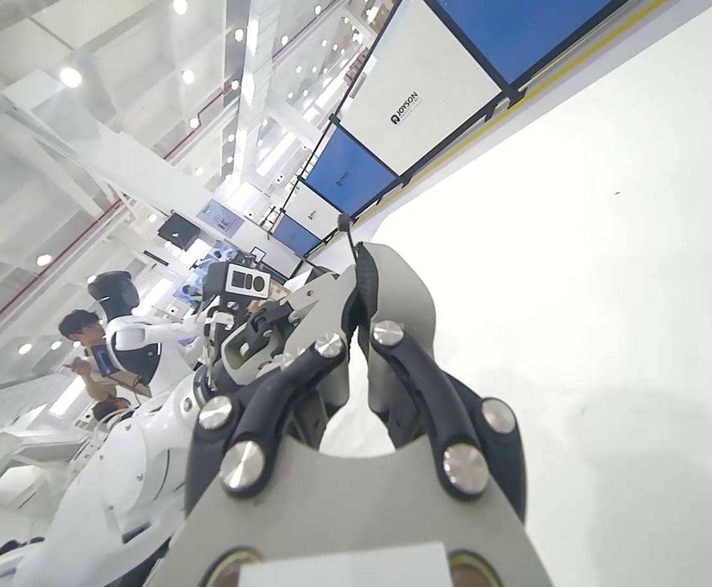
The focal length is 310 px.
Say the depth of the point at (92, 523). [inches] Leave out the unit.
11.2
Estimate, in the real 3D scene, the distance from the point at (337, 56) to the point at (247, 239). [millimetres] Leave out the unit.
4212
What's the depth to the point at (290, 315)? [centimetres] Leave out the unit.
23.9
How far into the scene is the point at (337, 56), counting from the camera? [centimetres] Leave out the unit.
543.4
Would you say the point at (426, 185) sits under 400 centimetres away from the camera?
Yes
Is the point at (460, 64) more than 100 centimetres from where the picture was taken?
Yes
